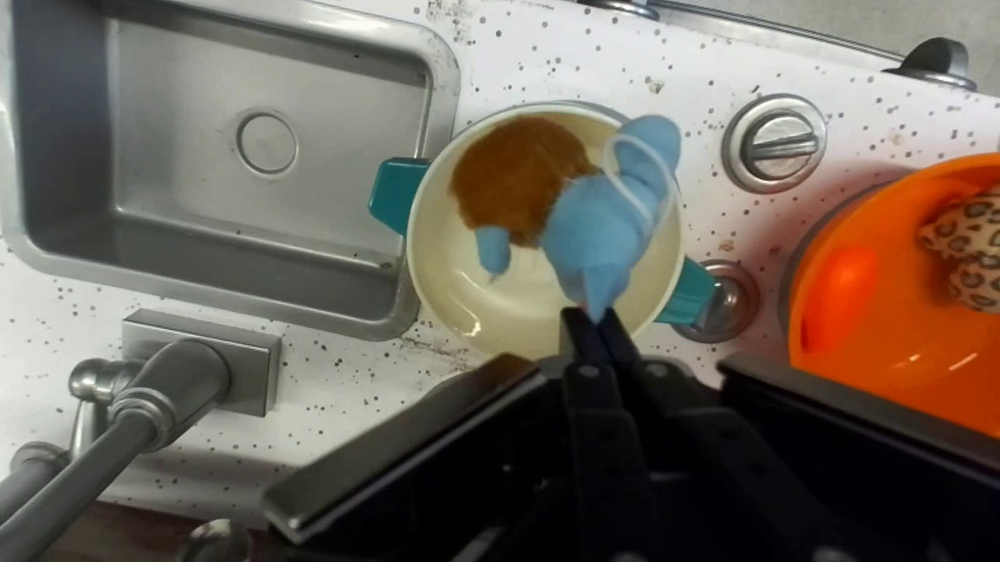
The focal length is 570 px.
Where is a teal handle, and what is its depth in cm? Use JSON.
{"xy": [401, 170], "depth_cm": 25.7}
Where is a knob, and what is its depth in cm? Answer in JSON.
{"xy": [776, 131], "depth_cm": 30.0}
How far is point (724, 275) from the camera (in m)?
0.330
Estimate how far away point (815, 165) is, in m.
0.308
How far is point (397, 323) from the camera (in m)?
0.345
